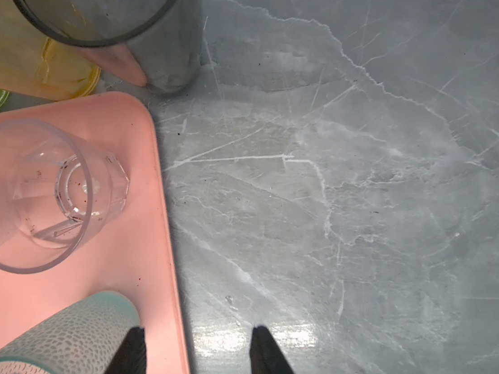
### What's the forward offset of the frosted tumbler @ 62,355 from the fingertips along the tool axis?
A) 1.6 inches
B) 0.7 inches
A

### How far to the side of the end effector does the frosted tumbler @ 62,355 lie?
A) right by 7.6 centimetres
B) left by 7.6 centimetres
B

